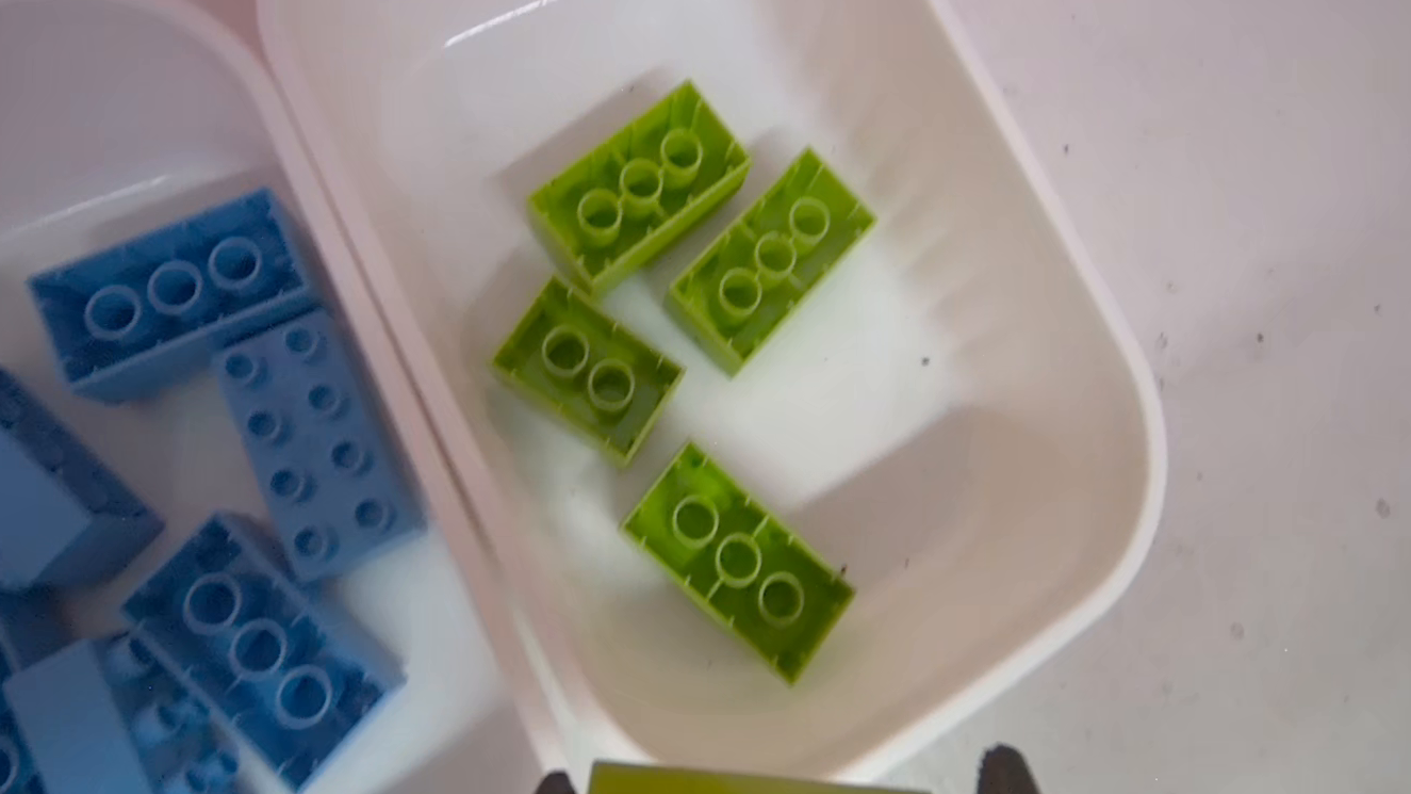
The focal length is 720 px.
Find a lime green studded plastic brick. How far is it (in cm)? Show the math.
Position in the image: (652, 182)
Endpoints: (605, 142), (676, 239)
Span in pixels = sqrt((676 - 605)**2 + (239 - 142)**2) = 120 px
Actual span ~ 3.6 cm
Depth = focal length * actual span / span in pixels = 720 * 3.6 / 120 = 21.6 cm
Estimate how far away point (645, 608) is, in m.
0.216
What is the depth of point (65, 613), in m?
0.193
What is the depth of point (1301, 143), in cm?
28.6
